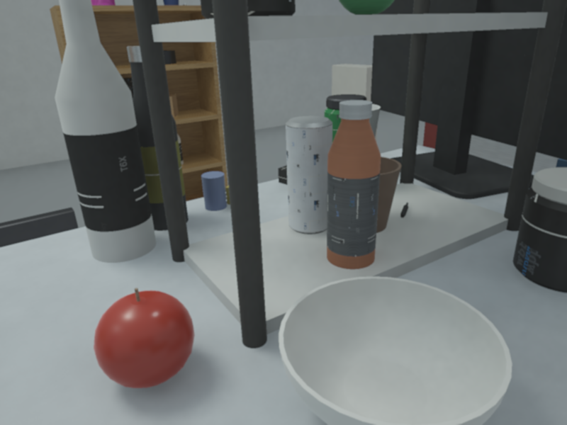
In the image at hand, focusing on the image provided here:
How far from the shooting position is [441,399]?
11.48 inches

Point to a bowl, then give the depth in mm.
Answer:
(393,355), 333 mm

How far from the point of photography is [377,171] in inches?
15.97

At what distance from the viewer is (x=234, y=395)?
0.31 meters

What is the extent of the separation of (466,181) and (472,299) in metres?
0.33

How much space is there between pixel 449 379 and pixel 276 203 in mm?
393

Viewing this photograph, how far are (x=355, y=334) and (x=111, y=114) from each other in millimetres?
323

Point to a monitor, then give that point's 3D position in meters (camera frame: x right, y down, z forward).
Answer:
(471, 93), at (0.296, -0.187, 0.668)

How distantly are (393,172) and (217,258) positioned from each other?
21.7cm

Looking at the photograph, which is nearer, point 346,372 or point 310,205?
point 346,372

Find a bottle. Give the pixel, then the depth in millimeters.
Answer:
[353,188], 402 millimeters

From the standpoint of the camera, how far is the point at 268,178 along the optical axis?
2902 millimetres

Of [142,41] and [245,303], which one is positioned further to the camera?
[142,41]

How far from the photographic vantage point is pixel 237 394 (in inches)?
12.14

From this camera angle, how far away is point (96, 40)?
1.420ft

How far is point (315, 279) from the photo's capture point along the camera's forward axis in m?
0.42

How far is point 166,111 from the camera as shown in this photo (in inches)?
16.83

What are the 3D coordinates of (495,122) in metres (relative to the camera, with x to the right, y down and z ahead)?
(0.324, -0.137, 0.651)

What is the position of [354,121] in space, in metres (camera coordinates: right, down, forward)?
(0.065, -0.084, 0.390)

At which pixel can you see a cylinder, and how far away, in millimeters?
[214, 190], 618 millimeters

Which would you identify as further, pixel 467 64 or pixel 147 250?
pixel 467 64
